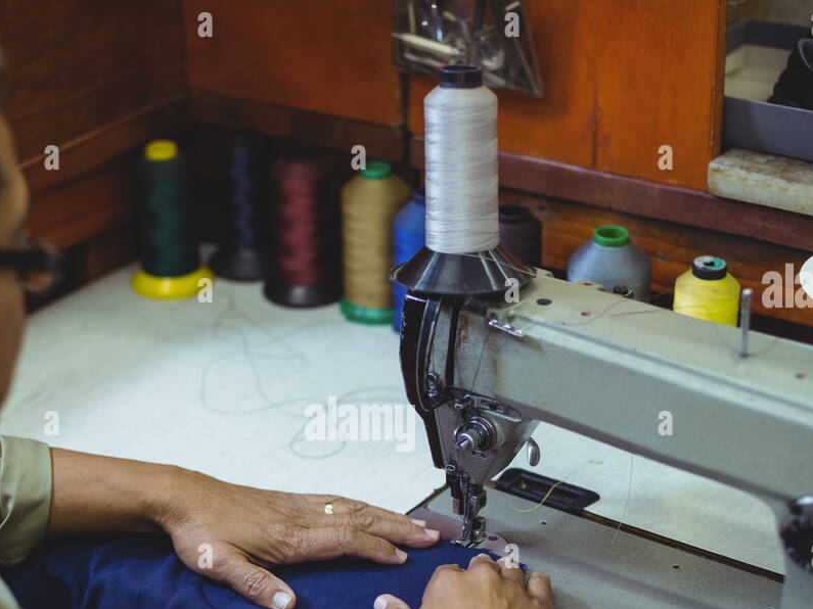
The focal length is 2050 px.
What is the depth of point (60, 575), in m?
1.788
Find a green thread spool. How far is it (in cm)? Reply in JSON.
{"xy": [168, 226], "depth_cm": 231.3}
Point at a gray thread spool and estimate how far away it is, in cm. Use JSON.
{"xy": [613, 263], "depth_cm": 194.8}
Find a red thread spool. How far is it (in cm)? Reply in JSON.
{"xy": [303, 234], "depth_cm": 226.1}
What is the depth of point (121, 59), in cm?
235.8
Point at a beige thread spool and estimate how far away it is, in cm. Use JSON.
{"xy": [369, 241], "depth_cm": 221.7}
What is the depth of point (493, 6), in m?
2.105
